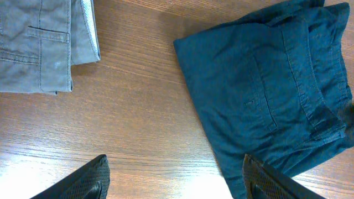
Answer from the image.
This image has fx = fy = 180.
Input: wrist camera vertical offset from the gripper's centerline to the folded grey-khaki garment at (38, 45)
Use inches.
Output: 1.4 in up
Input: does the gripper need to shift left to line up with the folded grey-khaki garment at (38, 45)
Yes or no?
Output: yes
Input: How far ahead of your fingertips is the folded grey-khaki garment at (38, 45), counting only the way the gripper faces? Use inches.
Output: about 6.4 in
